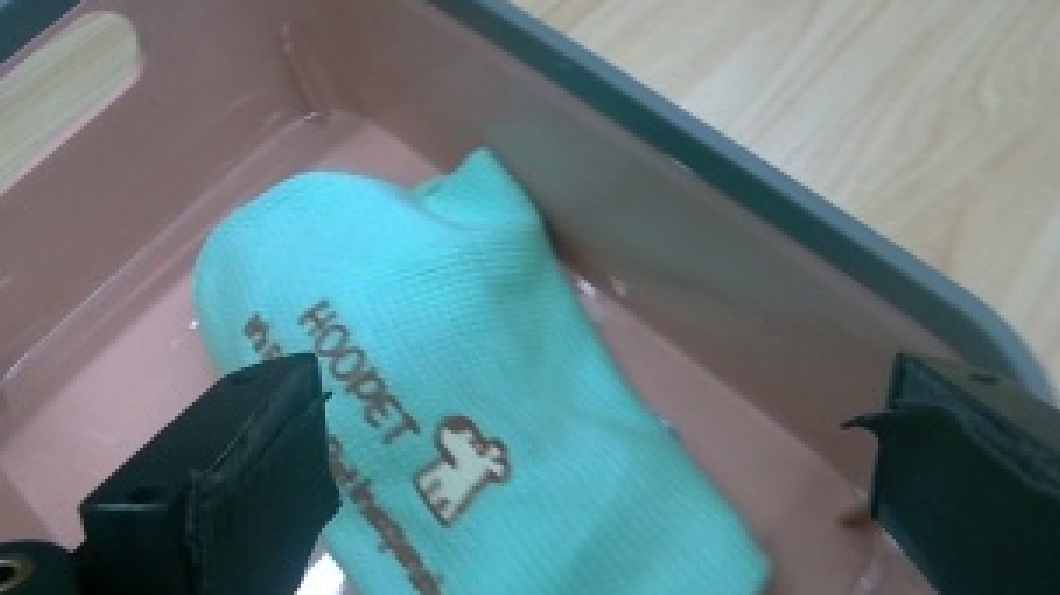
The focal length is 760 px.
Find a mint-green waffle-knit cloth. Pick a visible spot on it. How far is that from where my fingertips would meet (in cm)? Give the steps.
Where the fingertips would meet: at (617, 423), depth ≈ 11.2 cm
Mint-green waffle-knit cloth: at (547, 554), depth ≈ 18.2 cm
Forward = object depth - fingertip depth = 18.2 - 11.2 = 7.0 cm
Right of the fingertips ≈ -1.0 cm
Down from the fingertips ≈ 3.3 cm
Straight-line distance = √(forward² + right² + down²) = √(7.0² + (-1.0)² + 3.3²) = 7.8 cm
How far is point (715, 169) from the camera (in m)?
0.170
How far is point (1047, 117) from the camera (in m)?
0.254
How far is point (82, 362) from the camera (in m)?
0.260
